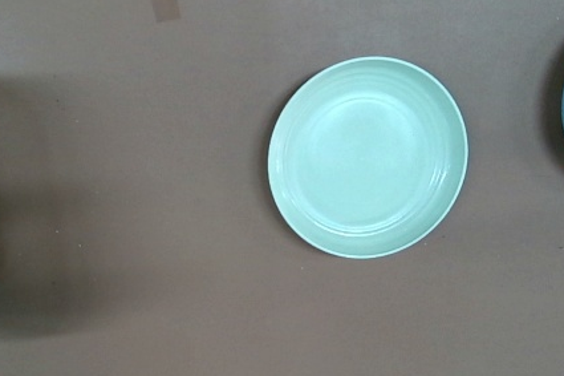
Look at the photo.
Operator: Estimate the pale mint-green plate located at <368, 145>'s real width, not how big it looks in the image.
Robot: 199 mm
